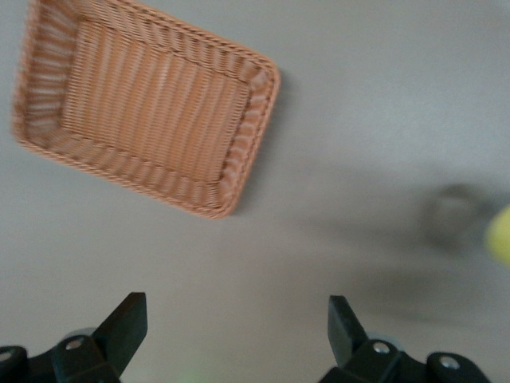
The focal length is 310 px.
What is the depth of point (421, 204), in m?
0.524
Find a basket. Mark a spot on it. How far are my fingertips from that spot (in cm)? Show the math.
Where the fingertips would meet: pixel (238, 311), depth: about 16.4 cm
Basket: pixel (143, 104), depth: about 48.7 cm
Forward = object depth - fingertip depth = 48.7 - 16.4 = 32.3 cm
Right of the fingertips: about -17.0 cm
Down from the fingertips: about -20.6 cm
Distance = sqrt(forward^2 + right^2 + down^2) = sqrt(32.3^2 + (-17.0)^2 + (-20.6)^2) = 41.9 cm
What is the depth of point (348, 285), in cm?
55.9
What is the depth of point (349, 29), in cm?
46.1
